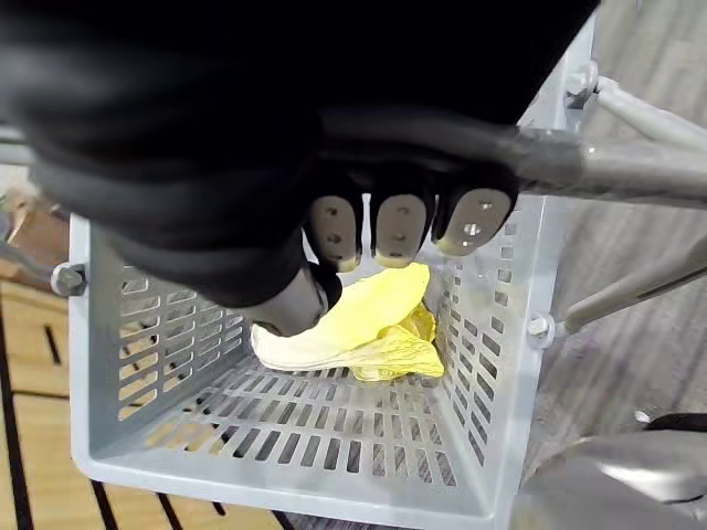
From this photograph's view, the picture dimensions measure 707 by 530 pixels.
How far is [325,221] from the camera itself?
0.086 m

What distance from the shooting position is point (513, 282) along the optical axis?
0.206 meters

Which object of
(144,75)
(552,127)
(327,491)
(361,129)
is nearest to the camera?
(144,75)

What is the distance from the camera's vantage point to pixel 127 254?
65mm

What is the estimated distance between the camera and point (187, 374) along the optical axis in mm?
305

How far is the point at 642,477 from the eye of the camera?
0.158 metres

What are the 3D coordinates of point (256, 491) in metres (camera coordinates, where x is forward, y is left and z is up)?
(0.221, 0.058, -0.142)

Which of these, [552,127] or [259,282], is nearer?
[259,282]

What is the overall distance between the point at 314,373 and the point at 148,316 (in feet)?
0.579

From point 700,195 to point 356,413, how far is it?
28.1 cm

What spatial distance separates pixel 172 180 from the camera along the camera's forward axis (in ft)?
0.170

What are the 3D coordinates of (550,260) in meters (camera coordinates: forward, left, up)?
(0.174, -0.108, 0.009)

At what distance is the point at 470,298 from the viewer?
28.6 centimetres

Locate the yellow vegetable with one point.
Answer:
(355, 326)

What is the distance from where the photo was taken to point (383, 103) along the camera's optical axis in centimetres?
6.0

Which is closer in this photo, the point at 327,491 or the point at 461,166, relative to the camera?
the point at 461,166

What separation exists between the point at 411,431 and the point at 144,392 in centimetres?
22.9

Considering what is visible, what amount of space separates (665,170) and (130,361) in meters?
0.326
